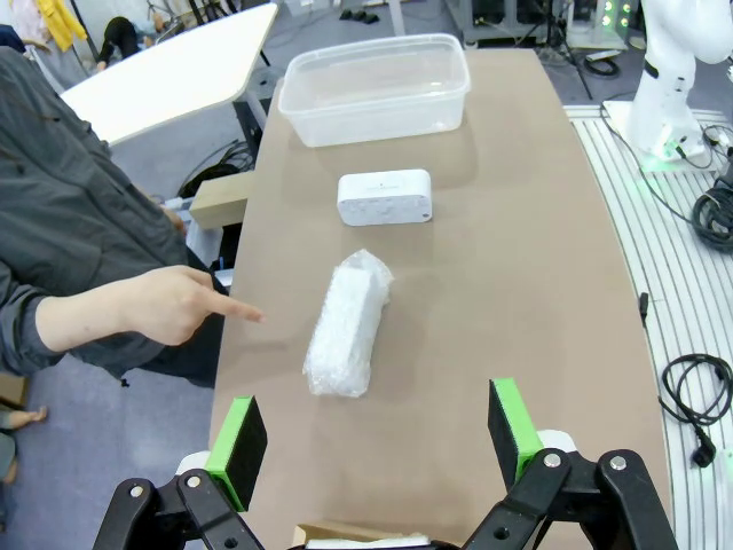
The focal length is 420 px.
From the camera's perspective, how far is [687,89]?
60.2 centimetres

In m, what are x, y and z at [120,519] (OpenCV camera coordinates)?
(-0.061, 0.059, 0.077)

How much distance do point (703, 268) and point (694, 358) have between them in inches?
7.84

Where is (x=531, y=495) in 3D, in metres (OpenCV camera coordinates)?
(0.037, 0.049, 0.082)

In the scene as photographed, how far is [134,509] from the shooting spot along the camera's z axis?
3.19 inches

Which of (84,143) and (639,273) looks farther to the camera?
(639,273)

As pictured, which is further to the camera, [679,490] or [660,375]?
[660,375]

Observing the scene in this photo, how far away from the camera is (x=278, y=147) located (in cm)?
76.5

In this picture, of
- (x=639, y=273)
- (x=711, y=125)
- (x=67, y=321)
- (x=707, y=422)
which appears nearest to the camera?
(x=67, y=321)

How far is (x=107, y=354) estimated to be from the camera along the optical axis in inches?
24.54

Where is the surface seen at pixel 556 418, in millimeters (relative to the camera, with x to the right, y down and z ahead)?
(226, 166, 451)

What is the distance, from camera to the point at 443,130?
69.5 cm

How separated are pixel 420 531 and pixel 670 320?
1.805 feet

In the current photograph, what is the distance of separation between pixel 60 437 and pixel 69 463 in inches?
6.25

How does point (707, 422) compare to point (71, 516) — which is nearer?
point (707, 422)

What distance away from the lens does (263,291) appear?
61.4 centimetres

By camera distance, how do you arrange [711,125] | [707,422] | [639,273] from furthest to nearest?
[711,125] > [639,273] > [707,422]

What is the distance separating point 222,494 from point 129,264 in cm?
63.9

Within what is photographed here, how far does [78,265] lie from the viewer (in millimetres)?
517

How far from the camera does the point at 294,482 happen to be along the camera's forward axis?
0.472m

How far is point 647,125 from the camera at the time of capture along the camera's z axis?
2.339ft

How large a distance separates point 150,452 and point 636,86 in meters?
3.181

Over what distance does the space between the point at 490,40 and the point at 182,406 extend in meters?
2.590
